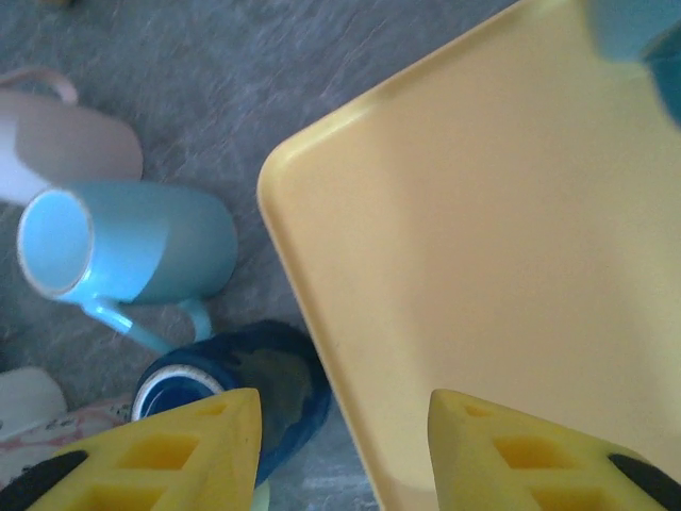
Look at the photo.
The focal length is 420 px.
Best lateral move for the gripper to clear the dark blue mug at <281, 385>: right.
Horizontal move in the image needed to bring the dark blue mug at <281, 385> to the light blue mug at <128, 250>: left.
In image terms, the vertical direction the dark blue mug at <281, 385> must move to reach the light blue mug at <128, 250> is up.
If the robot picked up the flat yellow tray at <479, 234>, it would carry it to the light blue mug at <128, 250> by moving it to the left in the frame.
Sliding the dark blue mug at <281, 385> over to the flat yellow tray at <479, 234> would move it in the image in this vertical direction: up.
